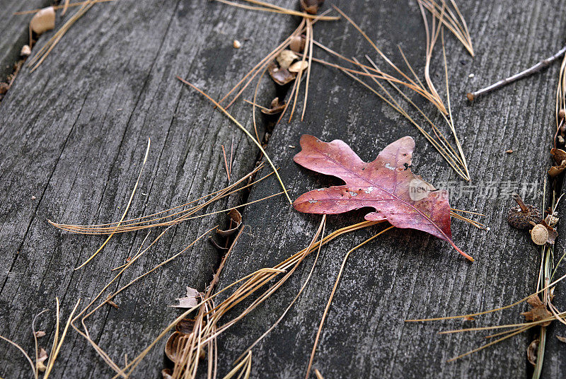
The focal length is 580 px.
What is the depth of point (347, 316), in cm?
28.2
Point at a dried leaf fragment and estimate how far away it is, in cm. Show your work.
Location: (375, 187)
Opposite edges: (294, 157), (472, 259)
Size in the image = √((472 − 294)² + (259 − 157)²) = 205 px
Real size ≈ 10.6 cm
Distance = focal length × real size ÷ size in the image = 580 × 10.6 ÷ 205 = 30.0 cm
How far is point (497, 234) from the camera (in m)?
0.297
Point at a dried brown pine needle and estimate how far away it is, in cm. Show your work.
Location: (161, 214)
Opposite edges: (53, 225), (280, 193)
Size in the image = √((280 − 53)² + (225 − 193)²) = 229 px
Real size ≈ 12.2 cm
Distance = focal length × real size ÷ size in the image = 580 × 12.2 ÷ 229 = 30.9 cm
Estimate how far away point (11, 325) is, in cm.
28.3
